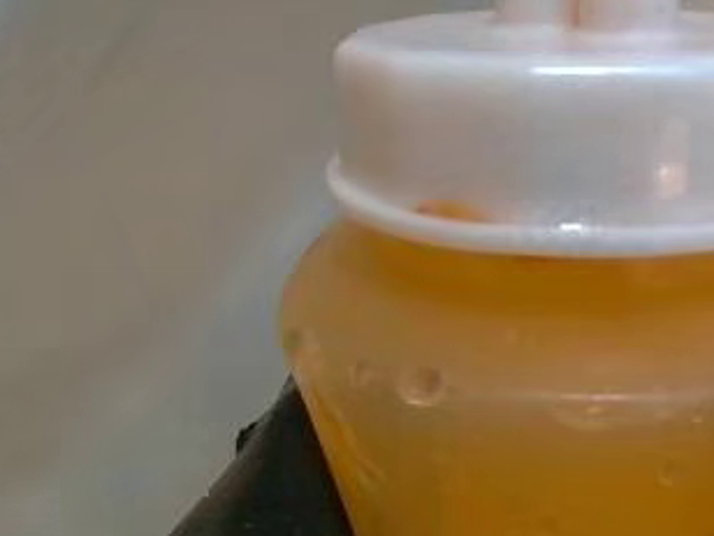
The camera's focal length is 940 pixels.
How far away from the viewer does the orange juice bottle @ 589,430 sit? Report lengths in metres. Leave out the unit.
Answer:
0.056
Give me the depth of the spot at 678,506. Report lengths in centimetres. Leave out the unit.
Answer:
5.6
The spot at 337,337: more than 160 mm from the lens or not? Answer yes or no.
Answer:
No
